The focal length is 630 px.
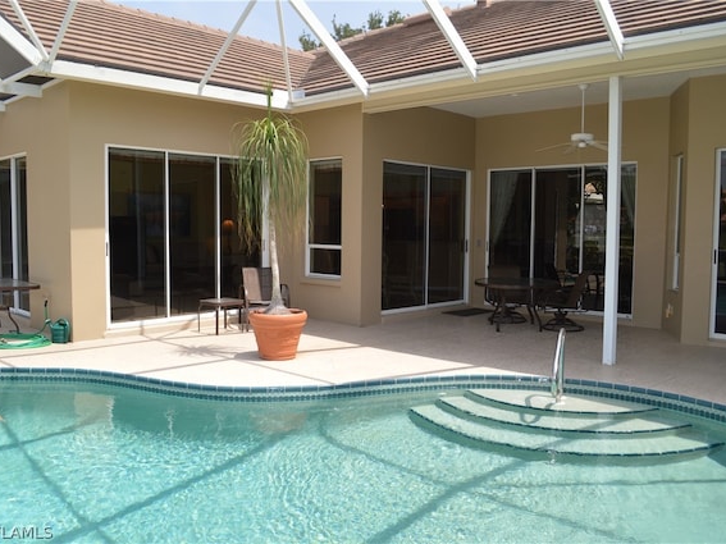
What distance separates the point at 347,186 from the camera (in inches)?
384

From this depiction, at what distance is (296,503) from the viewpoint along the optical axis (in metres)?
4.11

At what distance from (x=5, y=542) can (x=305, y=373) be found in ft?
11.4

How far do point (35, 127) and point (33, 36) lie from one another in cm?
259

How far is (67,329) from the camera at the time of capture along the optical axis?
27.2 ft

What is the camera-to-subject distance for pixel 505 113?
11.1 meters

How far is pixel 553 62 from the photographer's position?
23.3 feet

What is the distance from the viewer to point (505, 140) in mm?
11241

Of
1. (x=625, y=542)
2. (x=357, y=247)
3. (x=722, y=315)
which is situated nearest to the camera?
(x=625, y=542)

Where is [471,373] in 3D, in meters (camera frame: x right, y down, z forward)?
(1.16, 1.07, 6.72)

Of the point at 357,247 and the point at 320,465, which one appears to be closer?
the point at 320,465

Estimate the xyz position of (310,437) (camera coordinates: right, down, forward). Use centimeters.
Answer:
(-44, 138, 530)

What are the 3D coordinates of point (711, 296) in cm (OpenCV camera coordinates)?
(446, 31, 806)

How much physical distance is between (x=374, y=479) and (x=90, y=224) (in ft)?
18.5

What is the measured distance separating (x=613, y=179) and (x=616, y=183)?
0.05 meters

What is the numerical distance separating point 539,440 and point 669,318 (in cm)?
518

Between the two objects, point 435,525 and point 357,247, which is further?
point 357,247

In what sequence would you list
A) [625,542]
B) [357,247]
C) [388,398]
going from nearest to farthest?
[625,542], [388,398], [357,247]

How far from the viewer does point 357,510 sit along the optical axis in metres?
4.03

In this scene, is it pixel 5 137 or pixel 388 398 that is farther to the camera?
pixel 5 137

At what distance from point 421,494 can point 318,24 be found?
17.9 feet

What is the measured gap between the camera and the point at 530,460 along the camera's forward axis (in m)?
4.86

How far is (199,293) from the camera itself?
31.5 feet
